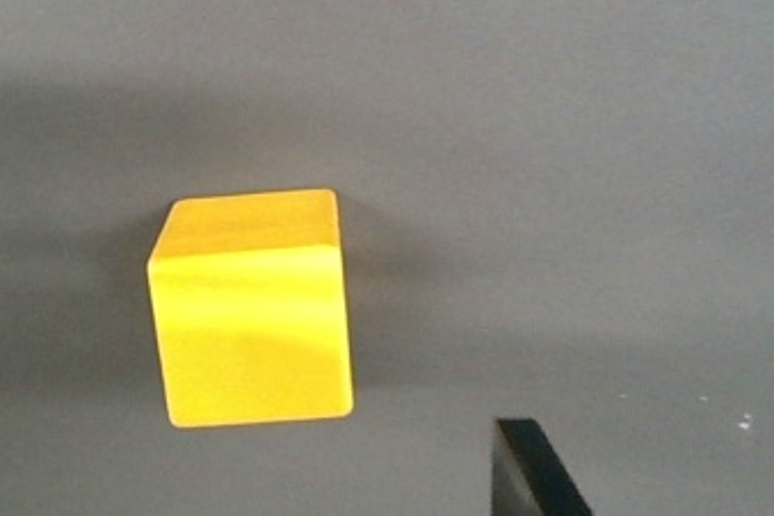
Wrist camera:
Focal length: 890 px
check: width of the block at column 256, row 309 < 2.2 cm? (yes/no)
No.
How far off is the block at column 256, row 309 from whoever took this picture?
22.7 cm.
